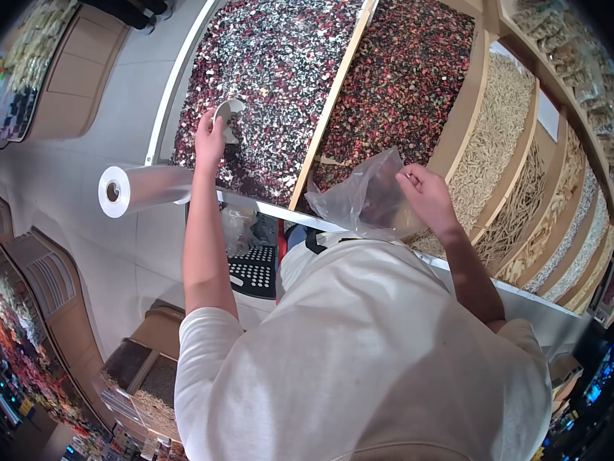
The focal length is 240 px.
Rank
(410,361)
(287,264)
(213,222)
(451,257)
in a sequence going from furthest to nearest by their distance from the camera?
1. (287,264)
2. (213,222)
3. (451,257)
4. (410,361)

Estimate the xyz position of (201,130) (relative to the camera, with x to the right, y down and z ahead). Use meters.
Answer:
(-0.225, -0.217, 0.437)

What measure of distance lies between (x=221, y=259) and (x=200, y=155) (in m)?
0.218

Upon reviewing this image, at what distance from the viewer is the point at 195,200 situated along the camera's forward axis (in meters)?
0.410

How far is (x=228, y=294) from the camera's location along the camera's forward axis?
37.7 centimetres

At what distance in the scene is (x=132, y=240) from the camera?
55.97 inches

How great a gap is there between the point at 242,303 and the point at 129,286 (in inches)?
41.63

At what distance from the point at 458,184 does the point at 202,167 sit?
58.6 cm

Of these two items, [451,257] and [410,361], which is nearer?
[410,361]

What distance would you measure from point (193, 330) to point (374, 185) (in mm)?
531

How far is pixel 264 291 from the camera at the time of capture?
3.060 ft

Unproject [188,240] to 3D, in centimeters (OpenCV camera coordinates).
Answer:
(-21.3, 1.6, 38.7)

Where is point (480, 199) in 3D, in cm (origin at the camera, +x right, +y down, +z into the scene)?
(46.1, -8.7, 49.7)

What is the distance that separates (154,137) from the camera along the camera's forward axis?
0.505 meters

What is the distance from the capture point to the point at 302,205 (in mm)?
656

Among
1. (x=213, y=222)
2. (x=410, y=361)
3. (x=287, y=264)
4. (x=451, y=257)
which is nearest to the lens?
(x=410, y=361)

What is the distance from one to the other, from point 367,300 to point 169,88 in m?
0.675

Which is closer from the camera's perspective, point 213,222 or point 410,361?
point 410,361

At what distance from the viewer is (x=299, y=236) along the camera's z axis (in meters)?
0.628

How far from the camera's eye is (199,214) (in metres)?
0.405

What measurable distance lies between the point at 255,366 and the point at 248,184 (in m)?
0.481

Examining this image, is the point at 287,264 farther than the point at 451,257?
Yes

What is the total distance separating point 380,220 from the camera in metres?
0.521
